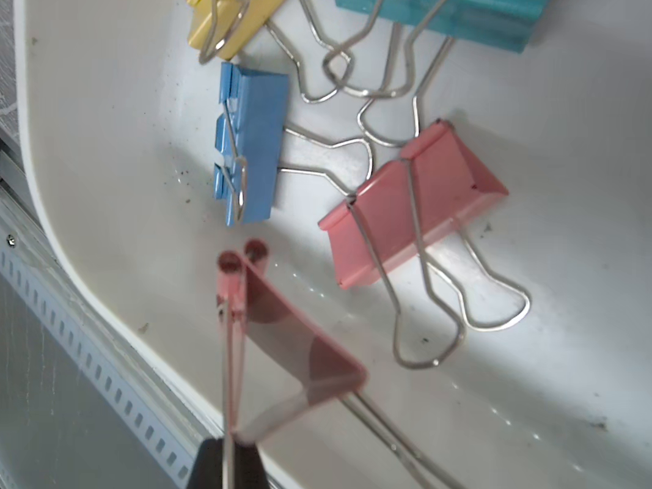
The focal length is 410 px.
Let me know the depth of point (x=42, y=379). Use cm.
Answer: It's about 32.5 cm away.
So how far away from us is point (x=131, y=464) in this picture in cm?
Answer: Estimated at 30.0 cm.
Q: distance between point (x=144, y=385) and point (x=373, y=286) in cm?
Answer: About 17.7 cm, straight-line.
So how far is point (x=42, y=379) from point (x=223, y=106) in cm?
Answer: Looks like 32.5 cm.
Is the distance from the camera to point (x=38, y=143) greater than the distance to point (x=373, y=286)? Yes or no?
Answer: no
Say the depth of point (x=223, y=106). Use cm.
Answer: Roughly 14.2 cm.
